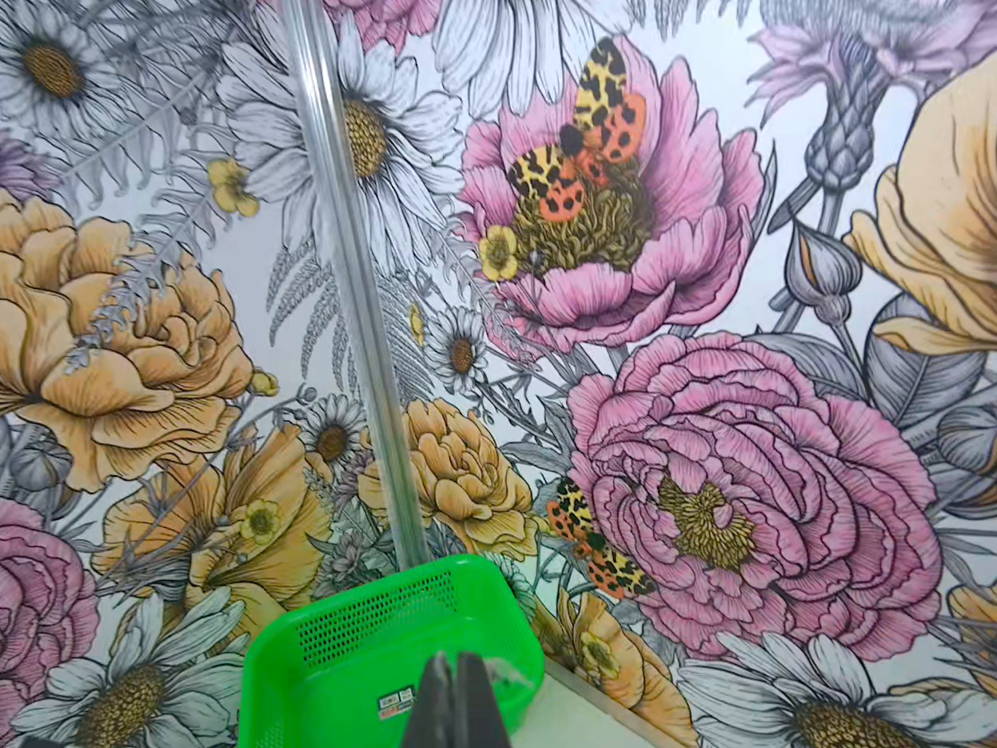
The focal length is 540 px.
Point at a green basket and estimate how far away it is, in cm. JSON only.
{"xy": [337, 661], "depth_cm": 82.1}
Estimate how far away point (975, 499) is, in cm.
37.9
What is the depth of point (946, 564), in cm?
40.4
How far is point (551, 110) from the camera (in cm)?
50.6
